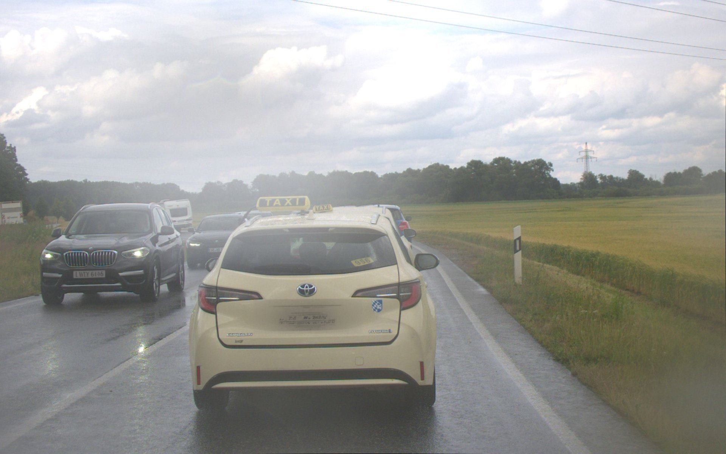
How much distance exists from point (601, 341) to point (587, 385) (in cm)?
222

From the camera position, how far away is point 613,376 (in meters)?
10.6

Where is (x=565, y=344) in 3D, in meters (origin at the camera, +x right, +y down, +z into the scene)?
(2.09, 1.24, 13.17)

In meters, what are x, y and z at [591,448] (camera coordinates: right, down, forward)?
(1.42, 1.38, 7.97)

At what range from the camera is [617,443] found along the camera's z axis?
818cm

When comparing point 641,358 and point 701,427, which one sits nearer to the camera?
point 701,427

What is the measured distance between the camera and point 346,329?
27.7 ft

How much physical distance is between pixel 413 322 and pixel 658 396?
94.5 inches

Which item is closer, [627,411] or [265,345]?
[265,345]

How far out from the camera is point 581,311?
55.6 feet

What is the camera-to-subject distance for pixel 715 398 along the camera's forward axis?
9576 millimetres

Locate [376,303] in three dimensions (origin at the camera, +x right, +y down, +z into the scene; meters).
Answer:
(0.10, 0.53, 8.44)

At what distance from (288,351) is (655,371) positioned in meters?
3.75

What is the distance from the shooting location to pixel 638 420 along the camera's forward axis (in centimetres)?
900

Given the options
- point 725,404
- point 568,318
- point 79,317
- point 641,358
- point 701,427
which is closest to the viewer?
point 701,427

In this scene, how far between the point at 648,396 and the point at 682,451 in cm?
201

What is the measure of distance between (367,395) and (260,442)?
76cm

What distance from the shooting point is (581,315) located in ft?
55.0

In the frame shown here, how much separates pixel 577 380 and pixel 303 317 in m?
3.44

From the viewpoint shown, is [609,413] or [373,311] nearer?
[373,311]

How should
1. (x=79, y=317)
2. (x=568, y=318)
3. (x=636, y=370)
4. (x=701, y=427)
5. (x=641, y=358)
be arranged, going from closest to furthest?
1. (x=701, y=427)
2. (x=636, y=370)
3. (x=641, y=358)
4. (x=568, y=318)
5. (x=79, y=317)

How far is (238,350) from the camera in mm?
8425

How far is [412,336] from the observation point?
27.6 ft
